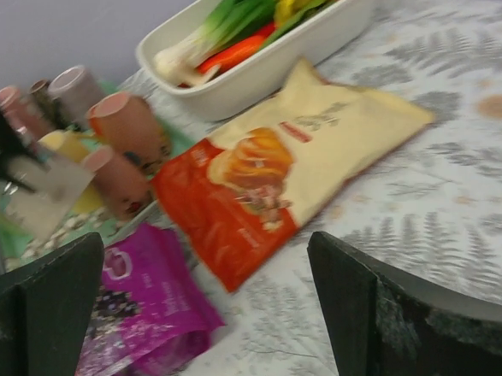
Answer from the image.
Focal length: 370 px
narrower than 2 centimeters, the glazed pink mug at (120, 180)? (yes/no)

No

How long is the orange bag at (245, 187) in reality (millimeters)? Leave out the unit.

275

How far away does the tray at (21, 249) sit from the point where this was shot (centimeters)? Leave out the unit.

54.0

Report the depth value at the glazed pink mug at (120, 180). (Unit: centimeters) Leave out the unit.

44.9

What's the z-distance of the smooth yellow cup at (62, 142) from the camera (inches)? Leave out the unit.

18.8

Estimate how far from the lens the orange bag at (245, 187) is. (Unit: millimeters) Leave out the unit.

414

